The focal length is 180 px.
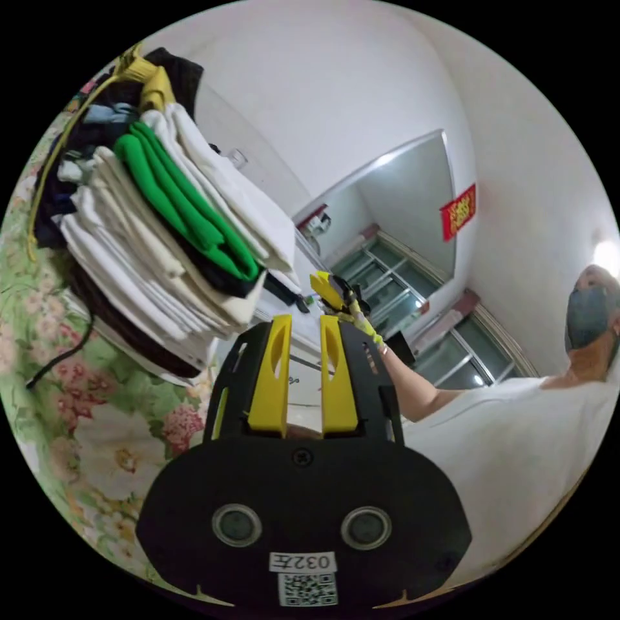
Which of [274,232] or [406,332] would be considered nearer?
[274,232]

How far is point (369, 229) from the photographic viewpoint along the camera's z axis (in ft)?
13.674

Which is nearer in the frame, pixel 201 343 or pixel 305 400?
pixel 201 343

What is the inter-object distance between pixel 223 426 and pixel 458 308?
3.542 meters

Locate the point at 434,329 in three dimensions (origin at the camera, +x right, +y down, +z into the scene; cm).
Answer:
(203.5, 21.8, 261.1)

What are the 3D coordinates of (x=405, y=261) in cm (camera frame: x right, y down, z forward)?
(204.9, -120.6, 359.2)

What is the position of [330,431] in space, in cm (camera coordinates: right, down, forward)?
(0.7, 4.3, 6.0)

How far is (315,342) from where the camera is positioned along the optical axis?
97.1 cm

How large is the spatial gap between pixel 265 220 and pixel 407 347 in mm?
2639

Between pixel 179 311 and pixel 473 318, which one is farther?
pixel 473 318

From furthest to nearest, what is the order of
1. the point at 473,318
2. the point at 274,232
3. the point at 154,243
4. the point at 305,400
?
1. the point at 473,318
2. the point at 305,400
3. the point at 274,232
4. the point at 154,243

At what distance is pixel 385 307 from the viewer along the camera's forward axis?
11.993 ft

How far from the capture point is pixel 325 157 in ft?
2.512

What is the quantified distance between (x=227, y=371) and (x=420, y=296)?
3829 millimetres

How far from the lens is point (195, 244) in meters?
0.115

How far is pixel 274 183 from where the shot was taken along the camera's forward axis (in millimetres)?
805

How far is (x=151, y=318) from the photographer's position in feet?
0.432

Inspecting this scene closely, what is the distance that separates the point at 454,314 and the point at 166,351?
11.460ft

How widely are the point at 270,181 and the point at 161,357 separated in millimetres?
982

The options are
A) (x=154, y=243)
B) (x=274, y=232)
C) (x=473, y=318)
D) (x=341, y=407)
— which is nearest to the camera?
(x=341, y=407)

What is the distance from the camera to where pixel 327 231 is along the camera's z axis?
401.4cm

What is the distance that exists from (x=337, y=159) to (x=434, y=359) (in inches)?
124.74

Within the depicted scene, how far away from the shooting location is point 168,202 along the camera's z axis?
0.095 meters
